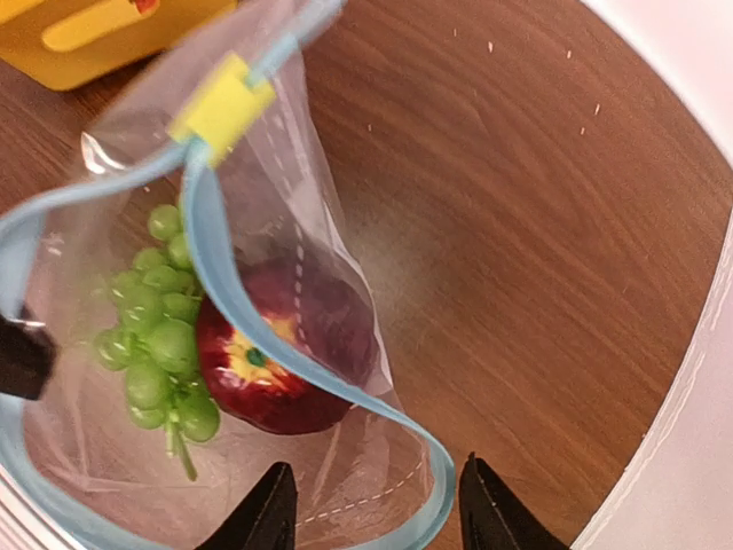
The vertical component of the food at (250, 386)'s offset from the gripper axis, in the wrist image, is 0.012 meters up.
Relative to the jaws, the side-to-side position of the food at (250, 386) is 0.038 meters left.
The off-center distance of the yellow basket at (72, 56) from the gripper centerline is 0.209 meters left.
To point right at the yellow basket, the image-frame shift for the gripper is up.
